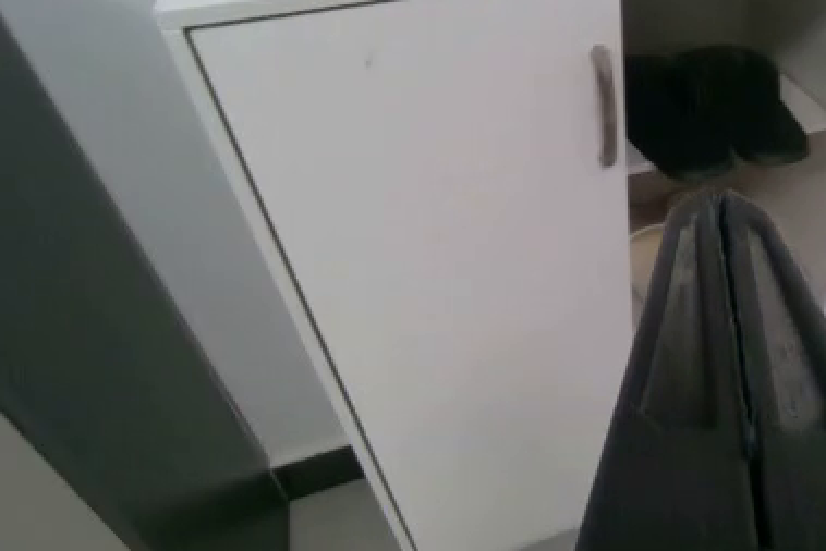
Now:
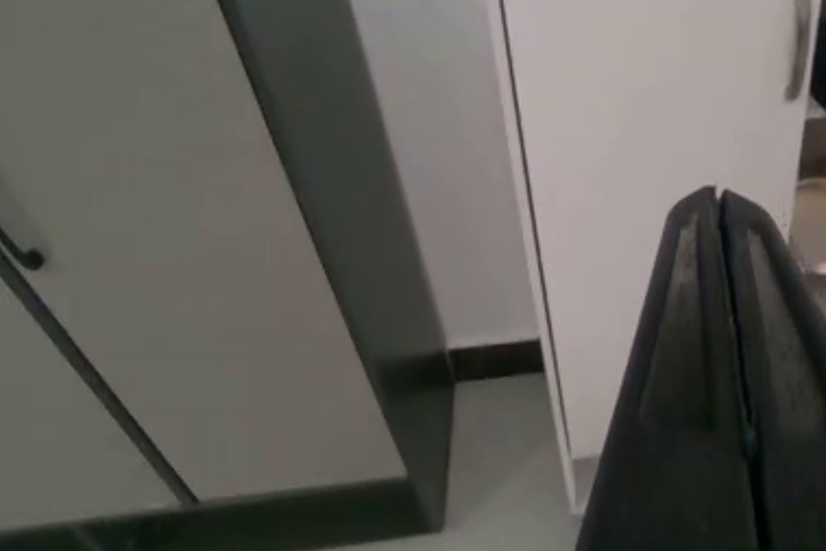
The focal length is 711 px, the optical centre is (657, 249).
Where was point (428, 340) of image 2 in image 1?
[243, 463]
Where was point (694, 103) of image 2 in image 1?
[492, 185]
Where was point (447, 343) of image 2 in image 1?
[270, 460]
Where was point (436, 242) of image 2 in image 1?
[232, 351]
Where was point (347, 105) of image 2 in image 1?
[61, 225]
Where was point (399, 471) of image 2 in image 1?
out of view
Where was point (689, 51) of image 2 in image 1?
[475, 129]
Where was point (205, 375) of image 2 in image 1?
out of view
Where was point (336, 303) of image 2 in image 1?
[73, 486]
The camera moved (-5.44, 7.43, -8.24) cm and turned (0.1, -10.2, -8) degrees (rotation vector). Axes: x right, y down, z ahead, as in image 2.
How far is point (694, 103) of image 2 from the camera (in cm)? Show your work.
Same point in image 1: (492, 185)
Lens distortion: small
Without the rotation = (492, 185) rotated by (-0.1, 10.2, 8) degrees = (631, 175)
Shift in y = 175 - 103 = 72 px
Pixels from centre = 175 - 249 = -74 px
Depth = (focal length * move down - pixels from centre * move ahead) / shift = (711 * 7.43 - (-74) * (-8.24)) / 72 = (5282.73 - 609.76) / 72 = 4672.97 / 72 = 64.9 cm
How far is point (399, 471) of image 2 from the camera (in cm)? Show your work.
Same point in image 1: out of view, so can't triangulate
Estimated depth: about 89.1 cm
